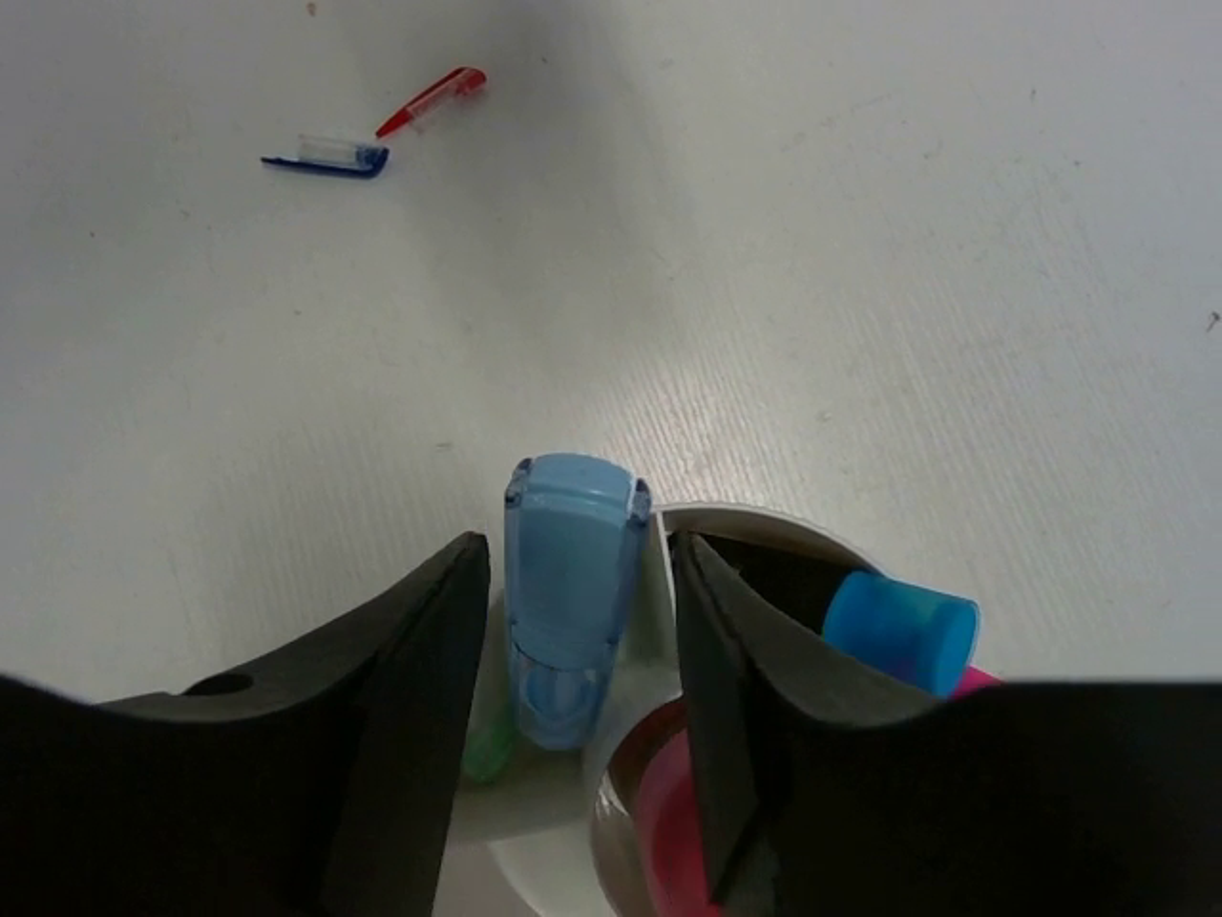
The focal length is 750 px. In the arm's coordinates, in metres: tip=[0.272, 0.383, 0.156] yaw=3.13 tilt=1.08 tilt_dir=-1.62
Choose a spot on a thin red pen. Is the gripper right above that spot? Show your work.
Thin red pen: at (430, 100)
Where the gripper would land: (573, 584)
Offset right in the picture ≈ -0.063 m
Offset up in the picture ≈ 0.200 m
Picture right, in the arm's axes = (cos(yaw), sin(yaw)) = (cos(3.13), sin(3.13)) = (-1.000, 0.012)
Picture up, in the arm's axes = (-sin(yaw), cos(yaw)) = (-0.012, -1.000)
Move = offset right × picture right + offset up × picture up = -0.063 × (-1.000, 0.012) + 0.200 × (-0.012, -1.000) = (0.061, -0.201) m
Goal = tip + move = (0.272, 0.383) + (0.061, -0.201) = (0.333, 0.182) m
Distance to move = √(0.061² + (-0.201)²) = 0.210 m
Lined up (within 0.02 m)? 0.210 ≥ 0.02, so no
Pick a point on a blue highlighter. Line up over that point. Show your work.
Blue highlighter: at (898, 631)
Where the gripper would land: (573, 584)
Offset right in the picture ≈ 0.079 m
Offset up in the picture ≈ -0.016 m
Picture right, in the arm's axes = (cos(yaw), sin(yaw)) = (cos(3.13), sin(3.13)) = (-1.000, 0.012)
Picture up, in the arm's axes = (-sin(yaw), cos(yaw)) = (-0.012, -1.000)
Move = offset right × picture right + offset up × picture up = 0.079 × (-1.000, 0.012) + (-0.016) × (-0.012, -1.000) = (-0.079, 0.017) m
Goal = tip + move = (0.272, 0.383) + (-0.079, 0.017) = (0.193, 0.400) m
Distance to move = √((-0.079)² + 0.017²) = 0.081 m
Lined up before the move (within 0.02 m)? 0.081 ≥ 0.02, so no
